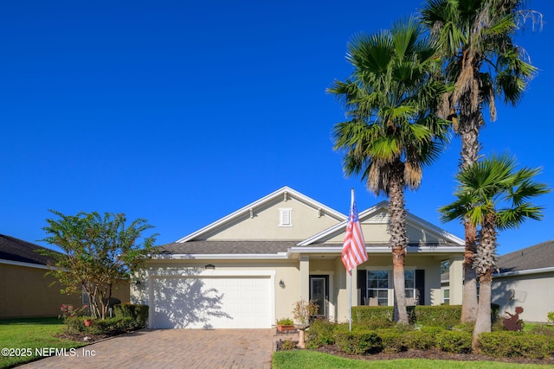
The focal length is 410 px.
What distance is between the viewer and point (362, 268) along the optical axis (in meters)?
15.8

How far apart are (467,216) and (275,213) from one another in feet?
32.6

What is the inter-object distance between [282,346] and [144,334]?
6059 millimetres

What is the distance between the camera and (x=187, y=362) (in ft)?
30.9

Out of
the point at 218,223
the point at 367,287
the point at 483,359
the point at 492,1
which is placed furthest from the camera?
the point at 218,223

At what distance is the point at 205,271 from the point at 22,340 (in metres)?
6.55

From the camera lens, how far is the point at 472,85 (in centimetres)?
1230

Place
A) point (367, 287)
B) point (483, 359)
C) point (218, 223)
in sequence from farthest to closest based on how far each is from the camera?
1. point (218, 223)
2. point (367, 287)
3. point (483, 359)

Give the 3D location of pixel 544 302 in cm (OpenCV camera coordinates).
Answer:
(1199, 531, 1816)

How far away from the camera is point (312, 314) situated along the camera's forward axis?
14.4 meters

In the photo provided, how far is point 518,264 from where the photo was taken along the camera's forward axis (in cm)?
2100

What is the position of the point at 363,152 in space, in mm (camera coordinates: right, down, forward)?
(2813, -1046, 13250)

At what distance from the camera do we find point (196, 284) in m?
16.3

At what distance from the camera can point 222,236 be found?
18969 mm

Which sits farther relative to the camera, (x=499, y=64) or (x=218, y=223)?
(x=218, y=223)

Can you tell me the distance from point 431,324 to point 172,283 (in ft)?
32.0

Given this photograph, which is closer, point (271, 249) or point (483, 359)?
point (483, 359)

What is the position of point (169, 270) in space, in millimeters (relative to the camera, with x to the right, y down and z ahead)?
(-4325, 3439, 16281)

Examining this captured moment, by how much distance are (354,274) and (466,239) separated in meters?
4.42

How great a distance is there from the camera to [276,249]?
16.6m

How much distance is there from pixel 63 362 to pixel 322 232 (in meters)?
9.04

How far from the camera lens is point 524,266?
65.6 feet

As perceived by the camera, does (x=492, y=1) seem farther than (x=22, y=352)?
Yes
